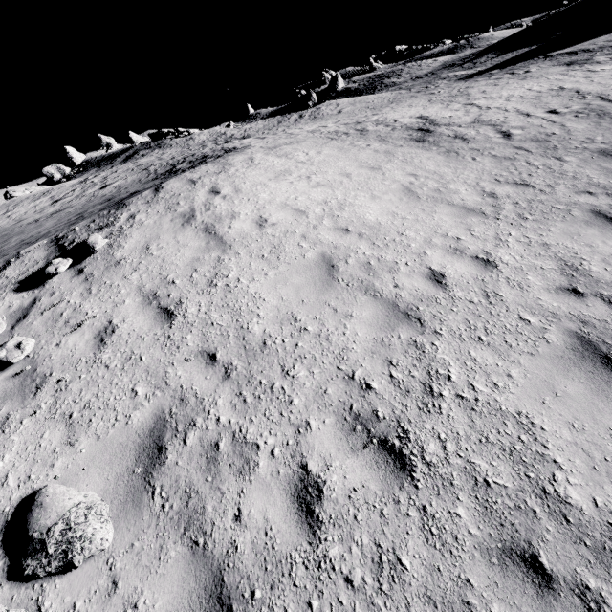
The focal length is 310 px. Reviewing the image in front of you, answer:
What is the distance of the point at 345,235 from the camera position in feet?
22.3

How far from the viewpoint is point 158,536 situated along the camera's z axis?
125 inches

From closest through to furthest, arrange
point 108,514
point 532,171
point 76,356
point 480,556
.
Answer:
point 480,556
point 108,514
point 76,356
point 532,171

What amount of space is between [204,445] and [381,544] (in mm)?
2223

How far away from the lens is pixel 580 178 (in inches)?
311

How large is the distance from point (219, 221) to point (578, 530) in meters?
7.93

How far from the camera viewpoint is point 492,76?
942 inches

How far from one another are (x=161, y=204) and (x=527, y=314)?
9010 millimetres

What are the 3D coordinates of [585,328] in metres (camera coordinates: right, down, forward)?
(4.02, 0.32, 4.40)

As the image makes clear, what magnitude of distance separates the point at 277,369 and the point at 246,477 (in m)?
1.42

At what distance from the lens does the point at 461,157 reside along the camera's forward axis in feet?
33.8

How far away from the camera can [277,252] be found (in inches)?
256

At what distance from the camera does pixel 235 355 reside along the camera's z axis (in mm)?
4668

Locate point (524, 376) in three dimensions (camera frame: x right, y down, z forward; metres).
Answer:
(2.85, 0.92, 3.99)

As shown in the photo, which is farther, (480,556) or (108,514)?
(108,514)

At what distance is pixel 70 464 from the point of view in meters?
3.74

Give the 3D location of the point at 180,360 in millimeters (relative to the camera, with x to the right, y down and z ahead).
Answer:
(-1925, 842, 4684)

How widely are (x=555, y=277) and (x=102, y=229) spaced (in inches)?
392

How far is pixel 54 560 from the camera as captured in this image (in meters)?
3.00

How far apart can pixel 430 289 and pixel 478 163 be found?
6912mm

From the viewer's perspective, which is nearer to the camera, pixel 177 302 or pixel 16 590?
pixel 16 590

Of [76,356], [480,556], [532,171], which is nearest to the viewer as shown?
[480,556]

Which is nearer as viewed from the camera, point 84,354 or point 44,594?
point 44,594
